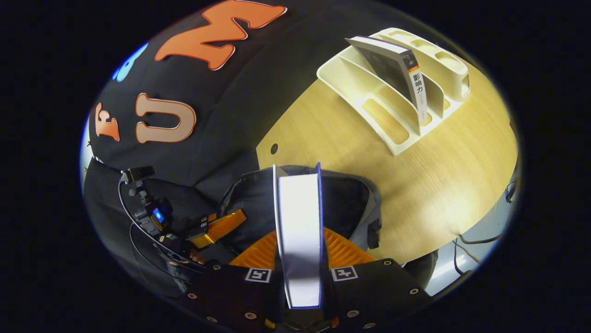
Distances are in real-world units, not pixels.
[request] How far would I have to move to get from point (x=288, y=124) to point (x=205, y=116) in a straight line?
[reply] 371 mm
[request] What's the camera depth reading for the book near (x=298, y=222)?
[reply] 106 mm
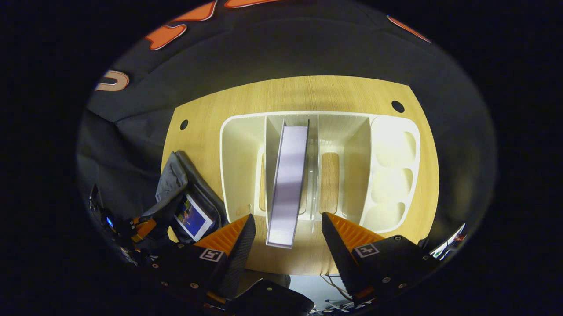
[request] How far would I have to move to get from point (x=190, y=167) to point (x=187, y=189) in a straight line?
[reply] 89 mm
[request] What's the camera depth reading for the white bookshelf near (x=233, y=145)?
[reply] 259 mm
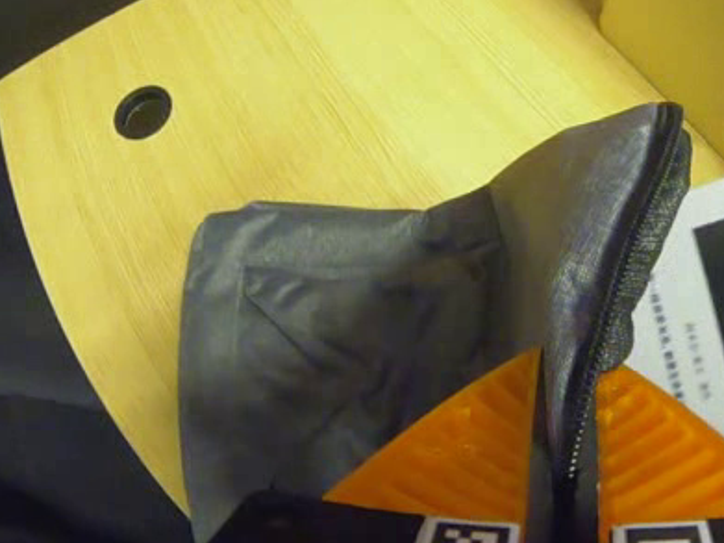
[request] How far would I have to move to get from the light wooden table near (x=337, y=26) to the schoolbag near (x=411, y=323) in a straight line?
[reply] 304 mm
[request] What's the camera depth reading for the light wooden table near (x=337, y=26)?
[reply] 482 mm
